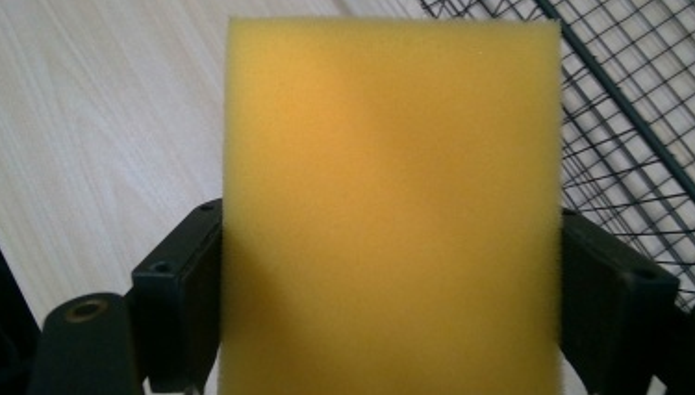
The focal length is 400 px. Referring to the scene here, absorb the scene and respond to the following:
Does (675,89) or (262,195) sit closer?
(262,195)

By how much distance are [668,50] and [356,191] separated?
0.739ft

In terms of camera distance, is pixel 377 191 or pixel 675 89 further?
pixel 675 89

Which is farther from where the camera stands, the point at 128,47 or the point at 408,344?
the point at 128,47

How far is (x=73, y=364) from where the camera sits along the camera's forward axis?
2.04 inches

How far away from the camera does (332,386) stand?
0.257 feet

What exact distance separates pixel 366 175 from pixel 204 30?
0.184 m

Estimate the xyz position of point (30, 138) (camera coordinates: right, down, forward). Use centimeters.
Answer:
(-17.2, -3.2, 21.3)

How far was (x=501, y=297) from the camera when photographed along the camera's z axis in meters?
0.079

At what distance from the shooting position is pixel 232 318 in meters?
0.079

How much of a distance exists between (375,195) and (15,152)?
0.757 ft

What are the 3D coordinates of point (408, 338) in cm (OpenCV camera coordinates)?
(1.2, 2.7, 7.8)

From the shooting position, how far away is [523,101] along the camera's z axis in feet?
0.250

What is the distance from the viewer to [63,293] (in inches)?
8.03

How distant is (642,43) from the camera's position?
0.211m

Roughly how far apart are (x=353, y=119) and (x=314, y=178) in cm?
1.3

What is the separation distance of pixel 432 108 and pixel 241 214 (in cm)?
4.2

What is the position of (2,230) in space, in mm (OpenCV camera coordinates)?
(-183, 18, 208)

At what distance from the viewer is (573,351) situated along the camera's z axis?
7.8 centimetres

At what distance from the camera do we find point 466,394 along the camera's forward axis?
0.259 ft
